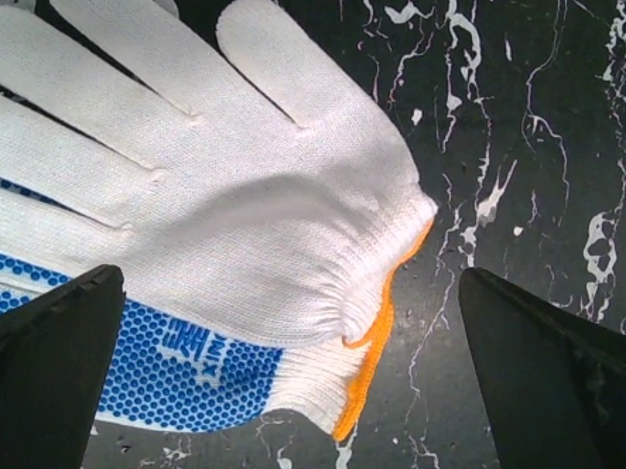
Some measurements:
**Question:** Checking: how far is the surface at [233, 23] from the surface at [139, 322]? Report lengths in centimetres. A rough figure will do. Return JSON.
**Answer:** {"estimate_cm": 13}

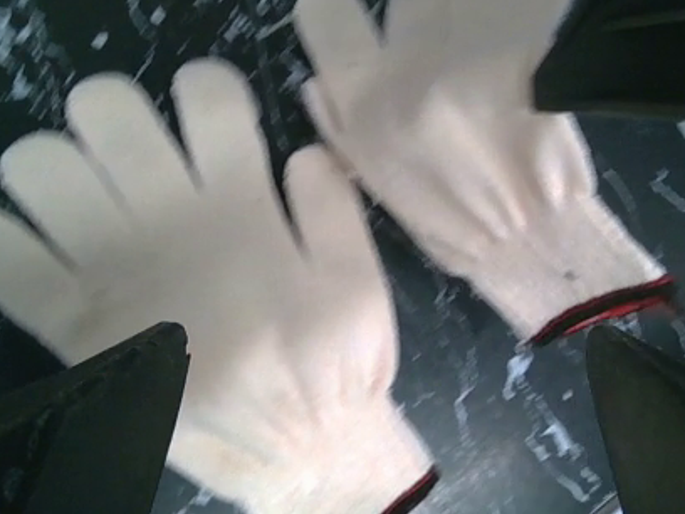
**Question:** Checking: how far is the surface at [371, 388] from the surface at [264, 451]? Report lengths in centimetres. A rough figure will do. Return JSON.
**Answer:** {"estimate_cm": 5}

